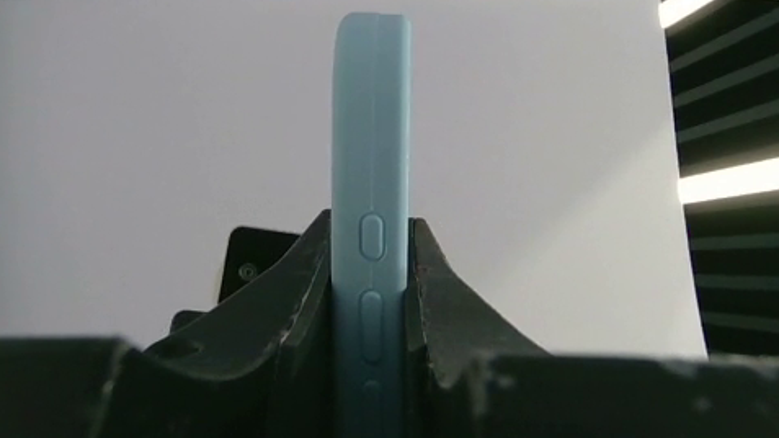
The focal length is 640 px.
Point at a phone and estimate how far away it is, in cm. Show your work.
Position in the image: (373, 43)
Edge pixels: (331, 275), (406, 276)
Apparent size = √((406 − 331)² + (276 − 275)²) = 75 px
Physical size ≈ 1.2 cm
Distance = focal length × physical size / apparent size = 640 × 1.2 / 75 = 10.2 cm
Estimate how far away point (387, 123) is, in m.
0.100
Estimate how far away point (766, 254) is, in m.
2.372
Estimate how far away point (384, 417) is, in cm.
9.8
